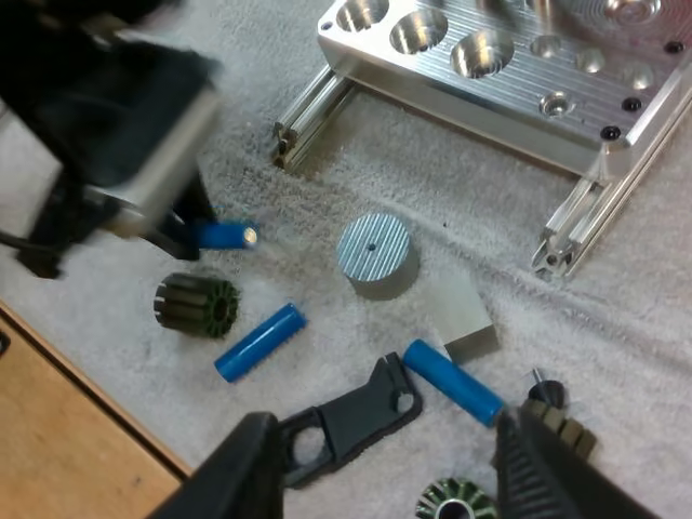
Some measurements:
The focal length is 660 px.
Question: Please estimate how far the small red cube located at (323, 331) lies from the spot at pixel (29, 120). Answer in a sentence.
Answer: This image doesn't seem to have a small red cube in it.

